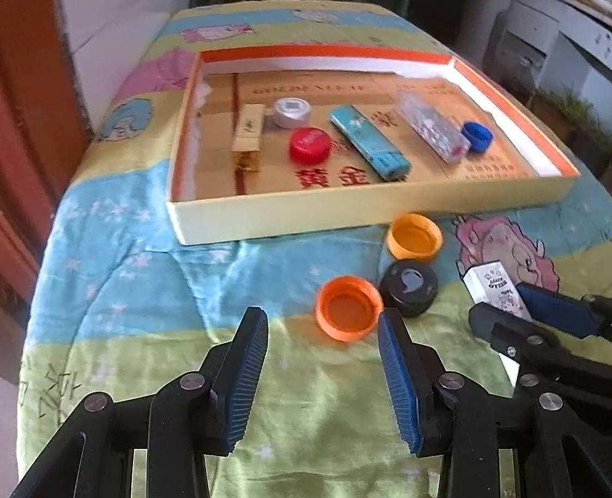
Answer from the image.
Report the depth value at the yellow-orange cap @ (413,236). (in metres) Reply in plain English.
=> The yellow-orange cap @ (413,236) has a depth from the camera of 0.187 m.
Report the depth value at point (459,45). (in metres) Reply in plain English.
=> Point (459,45) has a depth from the camera of 2.036 m.
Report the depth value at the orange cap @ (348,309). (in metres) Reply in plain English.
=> The orange cap @ (348,309) has a depth from the camera of 0.158 m.
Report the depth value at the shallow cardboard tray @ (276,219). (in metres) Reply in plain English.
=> The shallow cardboard tray @ (276,219) has a depth from the camera of 0.174 m.
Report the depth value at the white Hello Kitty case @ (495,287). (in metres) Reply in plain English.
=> The white Hello Kitty case @ (495,287) has a depth from the camera of 0.161 m.
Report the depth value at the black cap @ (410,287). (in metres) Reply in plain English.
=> The black cap @ (410,287) has a depth from the camera of 0.160 m.
